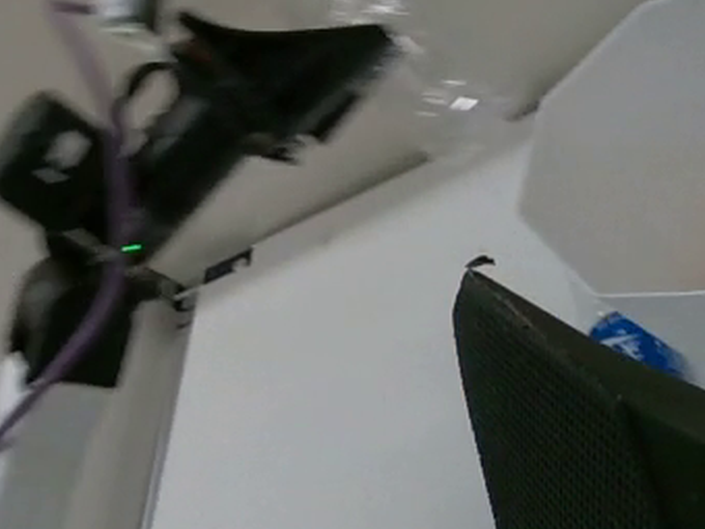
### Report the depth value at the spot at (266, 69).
Its depth is about 18 inches.

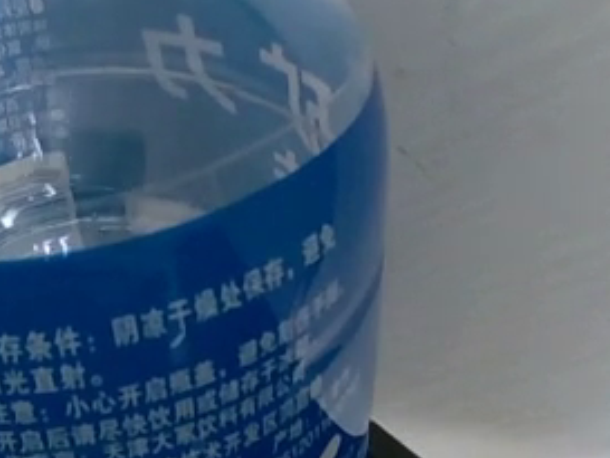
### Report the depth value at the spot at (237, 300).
Its depth is about 3 inches.

